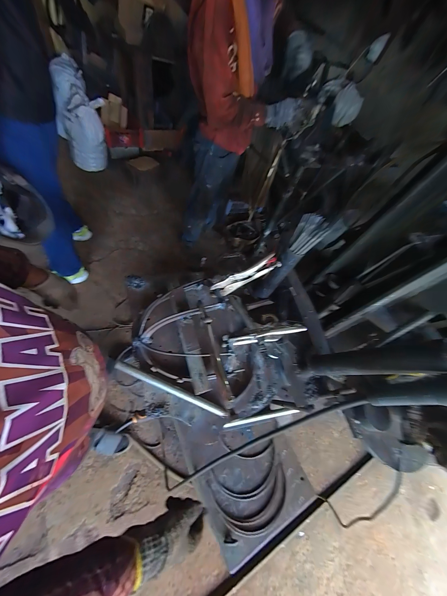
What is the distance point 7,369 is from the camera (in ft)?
0.691

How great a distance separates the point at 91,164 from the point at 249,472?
241.2 centimetres

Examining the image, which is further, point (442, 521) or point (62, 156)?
point (62, 156)

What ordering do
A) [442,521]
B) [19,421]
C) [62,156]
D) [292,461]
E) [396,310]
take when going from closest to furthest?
1. [19,421]
2. [396,310]
3. [292,461]
4. [442,521]
5. [62,156]

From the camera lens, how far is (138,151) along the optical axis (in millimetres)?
2076

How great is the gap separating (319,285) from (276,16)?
52.65 inches

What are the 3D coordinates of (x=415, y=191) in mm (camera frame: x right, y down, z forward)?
(405, -226, 456)

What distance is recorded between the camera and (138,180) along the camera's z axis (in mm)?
1955

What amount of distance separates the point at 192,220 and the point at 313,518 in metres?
1.815

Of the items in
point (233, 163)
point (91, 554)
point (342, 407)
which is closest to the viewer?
point (91, 554)

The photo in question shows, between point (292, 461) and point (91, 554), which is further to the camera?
point (292, 461)

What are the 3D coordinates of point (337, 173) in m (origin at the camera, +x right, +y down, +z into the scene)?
(0.693, -0.758, 1.310)

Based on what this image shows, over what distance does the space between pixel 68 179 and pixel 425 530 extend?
11.190 ft

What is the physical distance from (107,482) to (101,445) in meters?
0.152

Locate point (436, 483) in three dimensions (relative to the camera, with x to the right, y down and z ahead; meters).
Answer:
(1.328, 1.152, 1.345)

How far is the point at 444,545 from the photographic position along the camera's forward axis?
123.5 centimetres

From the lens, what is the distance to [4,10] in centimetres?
59.0

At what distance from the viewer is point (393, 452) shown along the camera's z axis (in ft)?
1.603

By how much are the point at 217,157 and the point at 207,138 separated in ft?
0.303

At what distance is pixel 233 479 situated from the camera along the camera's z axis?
0.659 meters

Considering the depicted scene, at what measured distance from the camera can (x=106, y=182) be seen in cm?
190.4

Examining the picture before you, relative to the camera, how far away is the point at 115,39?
1606mm

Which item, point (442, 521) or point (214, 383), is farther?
point (442, 521)
